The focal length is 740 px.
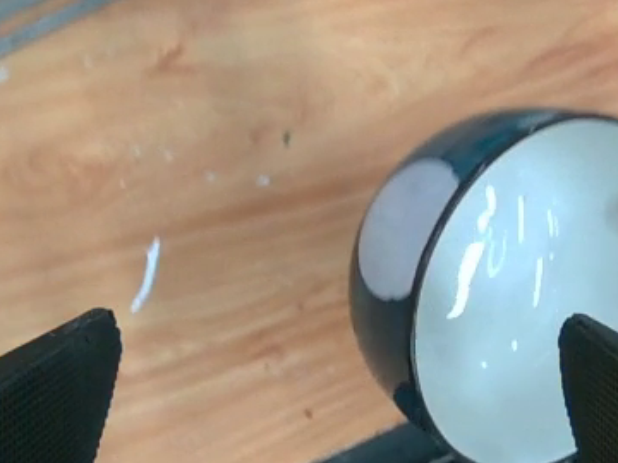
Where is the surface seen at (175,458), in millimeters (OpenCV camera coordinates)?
(-59, 102, 333)

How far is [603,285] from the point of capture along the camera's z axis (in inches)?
9.48

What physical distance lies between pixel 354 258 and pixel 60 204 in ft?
0.535

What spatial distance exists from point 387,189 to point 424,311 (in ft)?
0.131

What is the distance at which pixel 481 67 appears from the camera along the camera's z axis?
417 millimetres

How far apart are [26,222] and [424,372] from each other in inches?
7.87

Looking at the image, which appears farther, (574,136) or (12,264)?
(12,264)

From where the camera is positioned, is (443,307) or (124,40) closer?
(443,307)

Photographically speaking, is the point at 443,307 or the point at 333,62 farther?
the point at 333,62

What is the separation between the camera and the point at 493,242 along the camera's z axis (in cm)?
20.7

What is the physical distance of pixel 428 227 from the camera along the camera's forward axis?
0.623 ft

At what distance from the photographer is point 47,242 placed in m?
0.323

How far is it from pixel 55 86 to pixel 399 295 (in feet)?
0.686

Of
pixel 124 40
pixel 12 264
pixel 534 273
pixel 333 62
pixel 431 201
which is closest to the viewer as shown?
pixel 431 201

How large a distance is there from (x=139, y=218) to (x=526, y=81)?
236 mm

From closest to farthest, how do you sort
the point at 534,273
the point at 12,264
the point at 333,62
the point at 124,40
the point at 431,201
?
the point at 431,201, the point at 534,273, the point at 12,264, the point at 124,40, the point at 333,62

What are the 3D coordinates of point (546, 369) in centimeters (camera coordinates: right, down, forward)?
(7.5, 4.3, 22.9)

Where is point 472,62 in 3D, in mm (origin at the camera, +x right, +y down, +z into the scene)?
(93, -95, 415)

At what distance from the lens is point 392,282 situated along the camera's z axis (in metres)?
0.196

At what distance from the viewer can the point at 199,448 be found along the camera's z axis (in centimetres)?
33.7

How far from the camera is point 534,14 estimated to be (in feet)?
1.428

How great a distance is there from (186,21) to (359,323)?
8.01 inches

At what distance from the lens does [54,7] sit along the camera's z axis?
0.334 m
